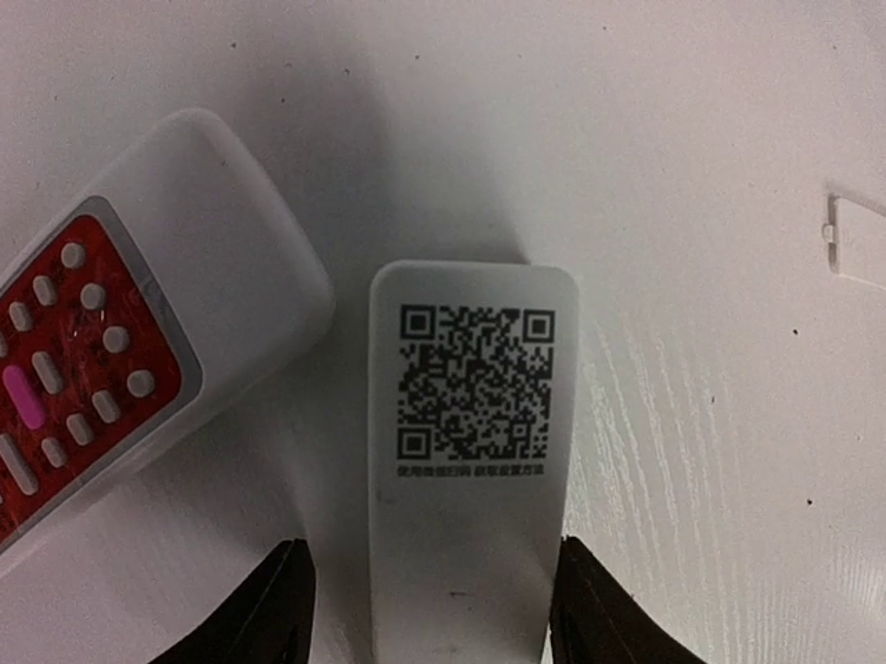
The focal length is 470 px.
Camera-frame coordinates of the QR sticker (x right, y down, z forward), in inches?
0.3, 0.3, 2.9
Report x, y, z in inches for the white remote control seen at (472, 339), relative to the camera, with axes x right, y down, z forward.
0.3, 0.1, 2.9
